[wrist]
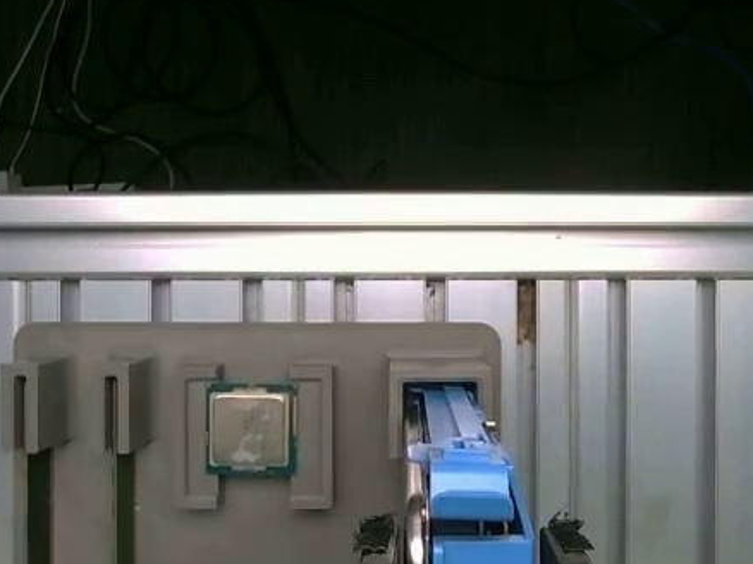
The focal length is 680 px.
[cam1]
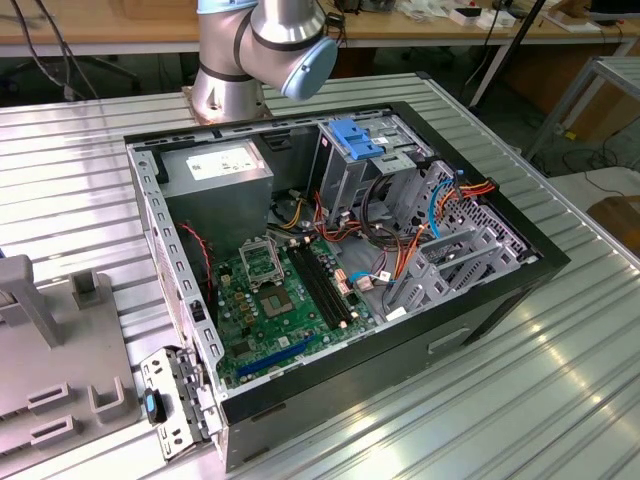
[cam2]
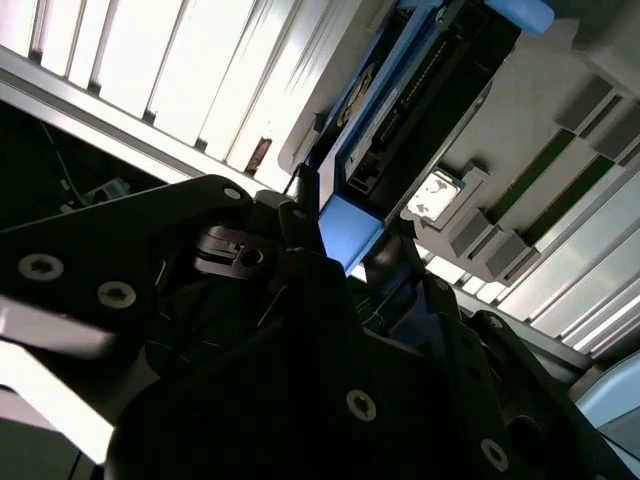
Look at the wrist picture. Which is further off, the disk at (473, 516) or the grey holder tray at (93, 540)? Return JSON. {"result": "grey holder tray"}
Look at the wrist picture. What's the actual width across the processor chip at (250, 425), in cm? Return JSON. {"result_cm": 3.6}
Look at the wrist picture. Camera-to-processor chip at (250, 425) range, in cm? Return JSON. {"result_cm": 27.6}
